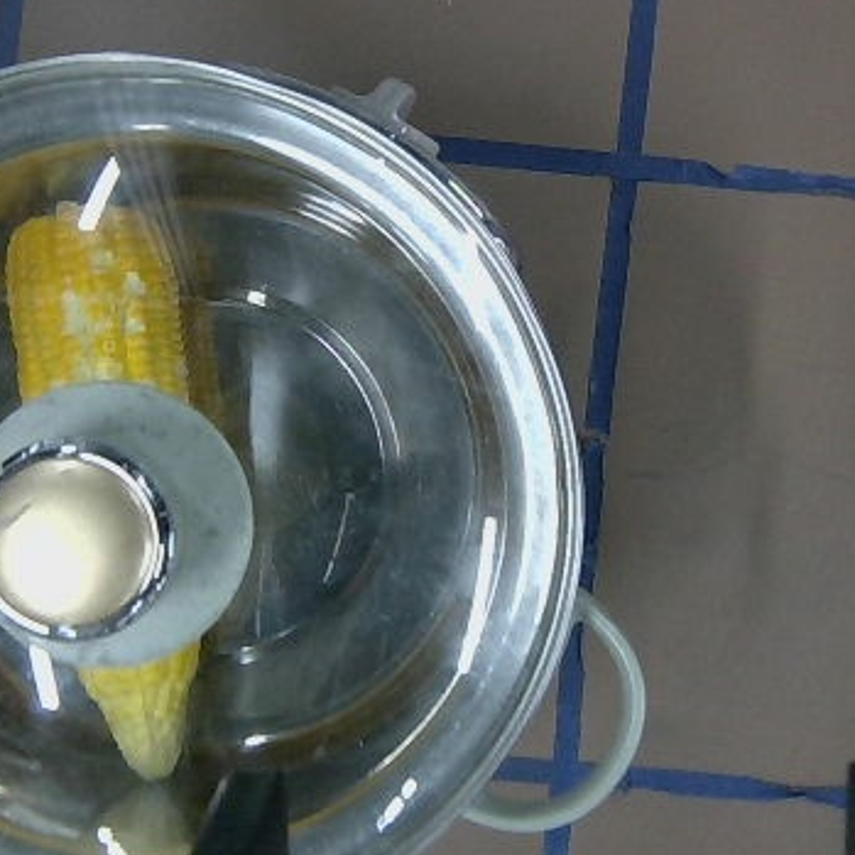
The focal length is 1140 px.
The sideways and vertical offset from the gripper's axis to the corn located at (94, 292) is 0.129 m left and 0.071 m up.
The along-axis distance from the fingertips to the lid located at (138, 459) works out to 0.106 m.
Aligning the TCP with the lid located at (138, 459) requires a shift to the left.
